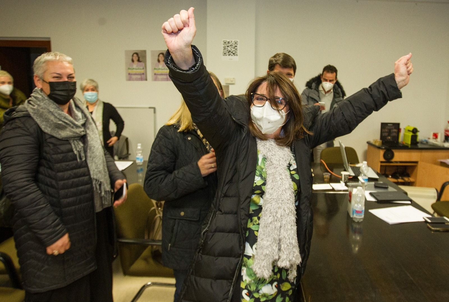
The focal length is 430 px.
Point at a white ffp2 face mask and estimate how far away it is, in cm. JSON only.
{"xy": [267, 118], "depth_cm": 156.9}
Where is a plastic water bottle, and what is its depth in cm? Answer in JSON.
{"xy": [358, 205], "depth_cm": 206.4}
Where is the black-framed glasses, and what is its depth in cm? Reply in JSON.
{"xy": [264, 99], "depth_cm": 159.5}
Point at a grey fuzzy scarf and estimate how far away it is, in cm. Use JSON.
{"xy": [277, 214], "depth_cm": 151.7}
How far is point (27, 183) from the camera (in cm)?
169.5
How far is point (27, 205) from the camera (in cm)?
169.1
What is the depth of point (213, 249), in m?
1.524
